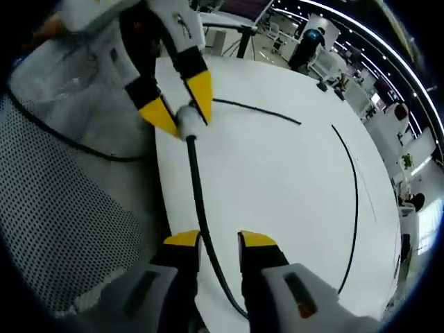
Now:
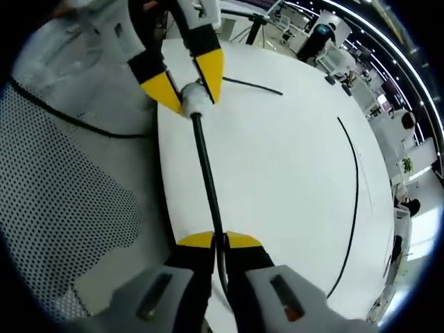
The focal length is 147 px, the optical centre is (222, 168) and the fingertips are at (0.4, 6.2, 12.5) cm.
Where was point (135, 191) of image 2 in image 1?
[136, 212]
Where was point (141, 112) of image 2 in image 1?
[139, 131]
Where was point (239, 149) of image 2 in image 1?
[235, 167]
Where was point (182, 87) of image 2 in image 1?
[176, 109]
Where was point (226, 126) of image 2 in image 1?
[221, 145]
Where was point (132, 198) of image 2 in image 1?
[133, 219]
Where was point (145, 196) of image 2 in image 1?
[146, 218]
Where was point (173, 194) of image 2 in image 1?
[172, 215]
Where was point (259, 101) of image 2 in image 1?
[254, 117]
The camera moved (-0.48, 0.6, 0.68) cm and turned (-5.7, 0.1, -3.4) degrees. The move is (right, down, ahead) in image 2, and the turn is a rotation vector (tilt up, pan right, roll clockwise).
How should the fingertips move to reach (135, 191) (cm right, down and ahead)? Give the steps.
Match in image 1: (136, 212)
Lens distortion: too large to triangulate
Depth by eye ~ 16.3 cm
Right of the camera ~ -11.1 cm
Down from the camera ~ 2.9 cm
Offset = (right, down, depth) - fingertips = (-11.1, 2.9, 16.3) - (0.4, 6.2, 12.5) = (-11.5, -3.3, 3.8) cm
Between the fingers? no
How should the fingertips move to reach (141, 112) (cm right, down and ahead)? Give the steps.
Match in image 1: (139, 131)
Lens distortion: too large to triangulate
Depth by eye ~ 20.6 cm
Right of the camera ~ -13.6 cm
Down from the camera ~ -9.3 cm
Offset = (right, down, depth) - fingertips = (-13.6, -9.3, 20.6) - (0.4, 6.2, 12.5) = (-14.0, -15.5, 8.1) cm
Between the fingers? no
